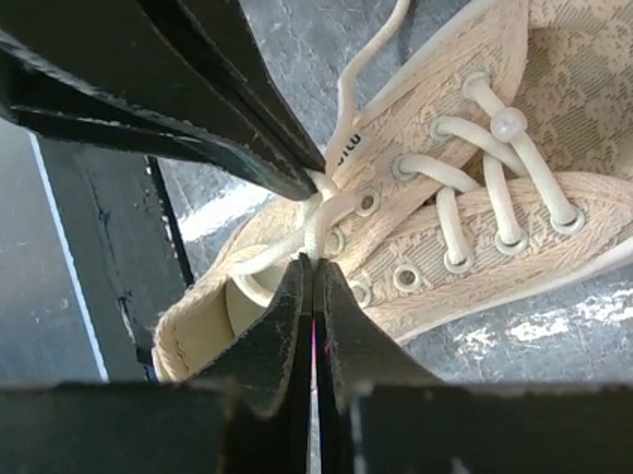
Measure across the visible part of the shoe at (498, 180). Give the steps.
Real span ≈ 8.5 cm
Opposite edges: (445, 28), (538, 291)
Span in the image = √((538 - 445)² + (291 - 28)²) = 279 px
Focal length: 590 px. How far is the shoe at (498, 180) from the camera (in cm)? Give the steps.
Distance = focal length × real span / span in the image = 590 × 8.5 / 279 = 18.0 cm
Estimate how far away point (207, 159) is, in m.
0.164
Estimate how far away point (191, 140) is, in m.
0.152
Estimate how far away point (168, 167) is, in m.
0.349
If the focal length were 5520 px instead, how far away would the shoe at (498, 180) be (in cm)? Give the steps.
Distance = focal length × real span / span in the image = 5520 × 8.5 / 279 = 168.2 cm
